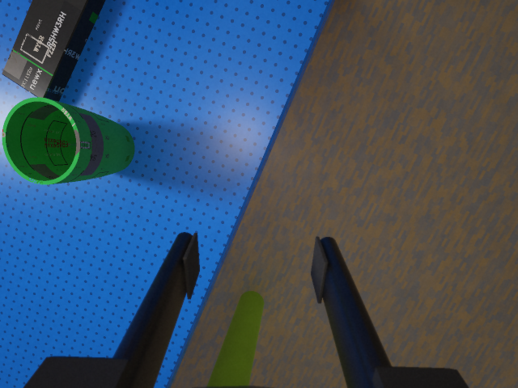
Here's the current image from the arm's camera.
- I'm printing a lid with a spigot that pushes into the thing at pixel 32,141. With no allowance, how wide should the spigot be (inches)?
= 1.9
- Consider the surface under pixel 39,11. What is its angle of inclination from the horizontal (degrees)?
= 0
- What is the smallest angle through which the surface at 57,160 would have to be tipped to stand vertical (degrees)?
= 4
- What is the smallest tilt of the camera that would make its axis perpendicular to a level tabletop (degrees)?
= 9
